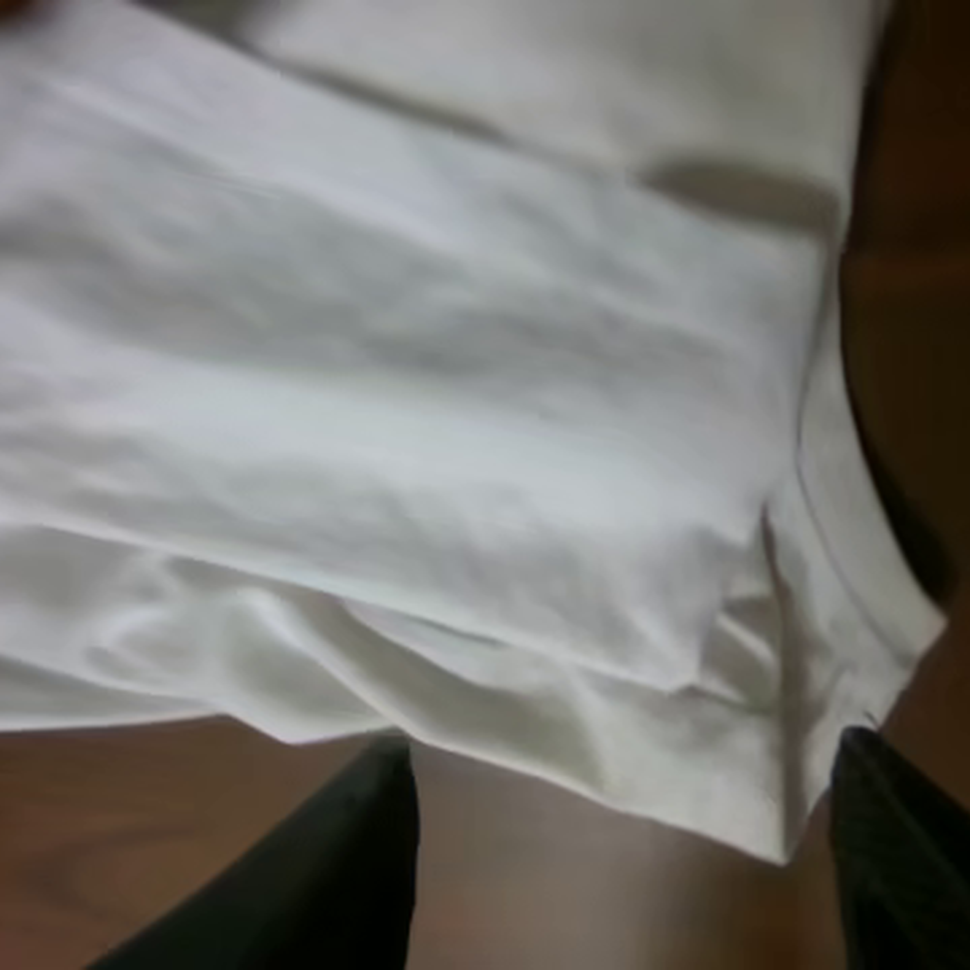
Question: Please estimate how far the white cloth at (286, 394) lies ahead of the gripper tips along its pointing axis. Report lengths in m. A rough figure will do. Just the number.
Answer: 0.09

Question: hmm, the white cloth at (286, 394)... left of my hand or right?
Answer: left

